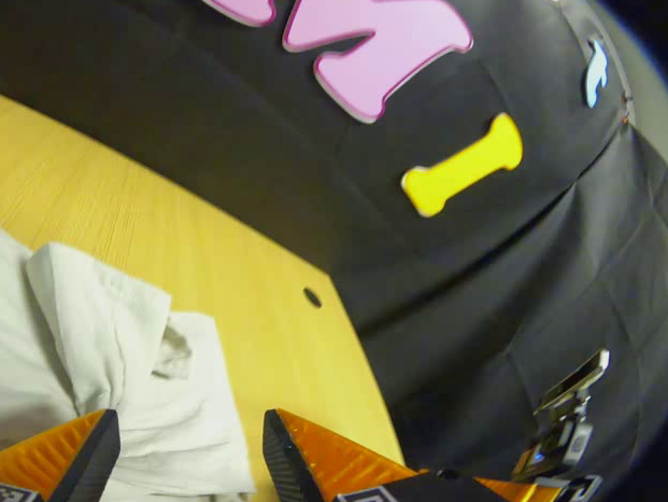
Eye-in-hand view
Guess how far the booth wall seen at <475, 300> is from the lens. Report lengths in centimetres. ~92.4 cm
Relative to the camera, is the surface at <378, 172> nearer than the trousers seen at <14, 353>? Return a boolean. false
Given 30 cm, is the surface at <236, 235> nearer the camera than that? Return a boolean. false
